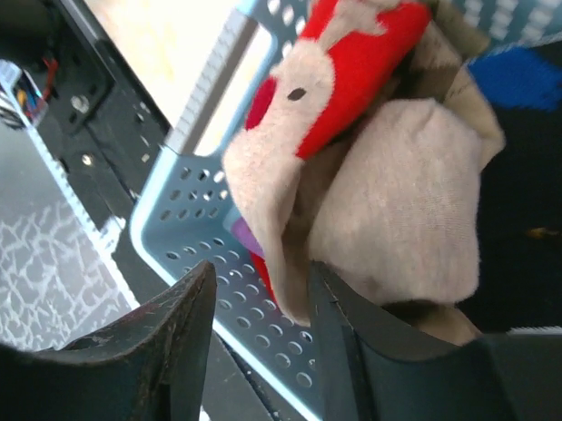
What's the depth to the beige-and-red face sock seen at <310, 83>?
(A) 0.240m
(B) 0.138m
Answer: B
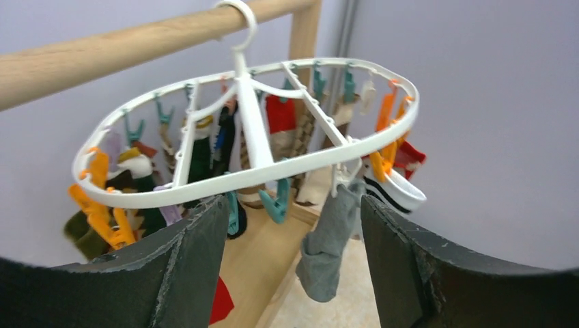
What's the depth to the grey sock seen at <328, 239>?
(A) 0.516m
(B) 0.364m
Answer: B
